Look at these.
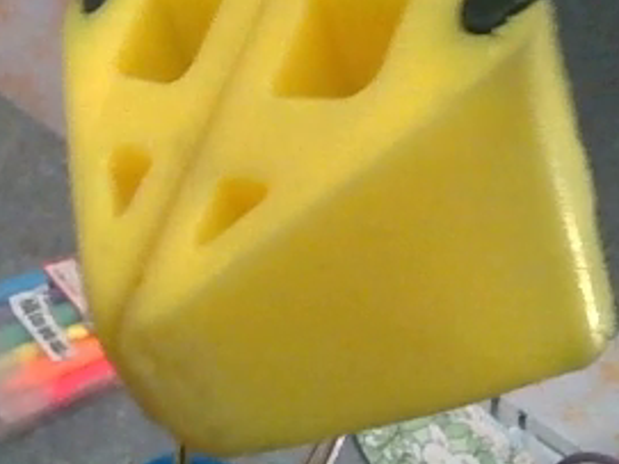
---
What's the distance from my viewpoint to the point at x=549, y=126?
6.3 centimeters
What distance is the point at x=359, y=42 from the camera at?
7.1 centimeters
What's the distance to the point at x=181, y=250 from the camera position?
6.5 centimeters
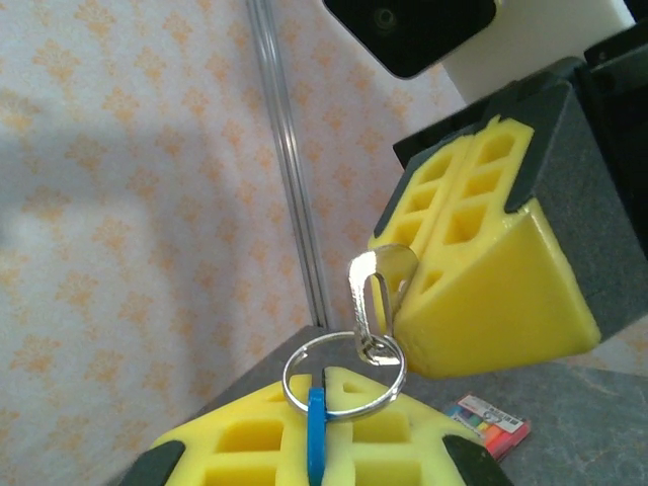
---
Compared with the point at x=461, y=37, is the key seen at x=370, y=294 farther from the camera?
No
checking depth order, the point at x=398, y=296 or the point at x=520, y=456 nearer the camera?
The point at x=398, y=296
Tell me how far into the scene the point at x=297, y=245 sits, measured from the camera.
94.3 centimeters
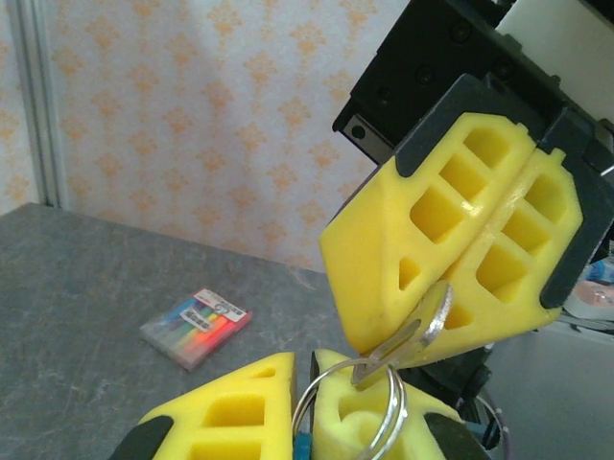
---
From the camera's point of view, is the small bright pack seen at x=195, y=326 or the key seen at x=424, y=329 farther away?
The small bright pack
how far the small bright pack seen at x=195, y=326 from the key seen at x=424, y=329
51.5 centimeters
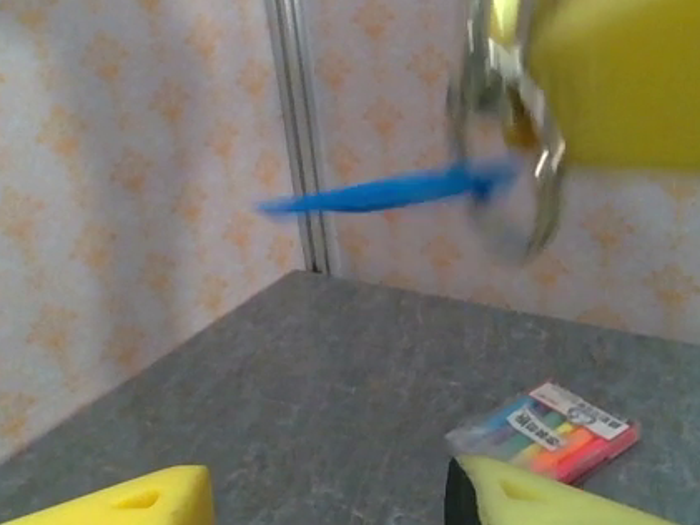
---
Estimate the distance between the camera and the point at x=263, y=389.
69.3 centimeters
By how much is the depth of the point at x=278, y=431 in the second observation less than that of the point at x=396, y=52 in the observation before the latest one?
4.6 centimeters
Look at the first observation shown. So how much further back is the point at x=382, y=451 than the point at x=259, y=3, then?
59.0 centimeters
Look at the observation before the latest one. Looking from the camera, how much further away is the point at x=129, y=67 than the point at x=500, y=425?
17.0 centimeters
